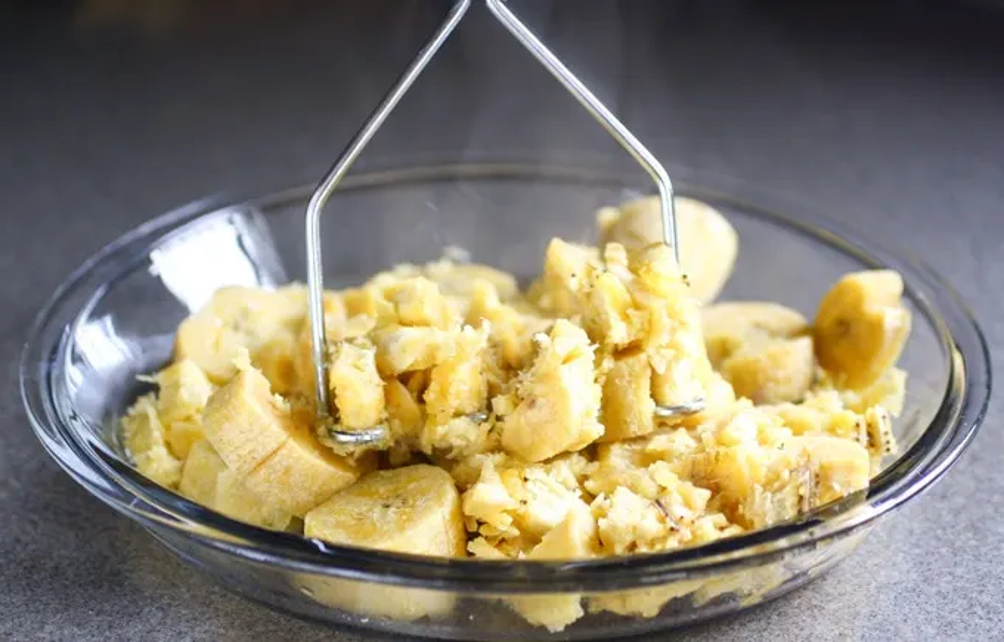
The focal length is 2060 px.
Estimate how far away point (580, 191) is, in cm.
69.5
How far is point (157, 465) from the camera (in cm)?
55.1
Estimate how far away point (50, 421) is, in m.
0.533
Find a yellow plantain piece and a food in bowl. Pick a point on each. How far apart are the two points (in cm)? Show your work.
Yellow plantain piece: pixel (554, 399), depth ~ 50.6 cm
Food in bowl: pixel (536, 405), depth ~ 50.9 cm
Difference across the image ~ 0.5 cm
Depth difference = 50.9 - 50.6 = 0.3 cm
Straight-line distance = sqrt(difference across the image**2 + depth difference**2) = sqrt(0.5**2 + 0.3**2) = 0.6 cm
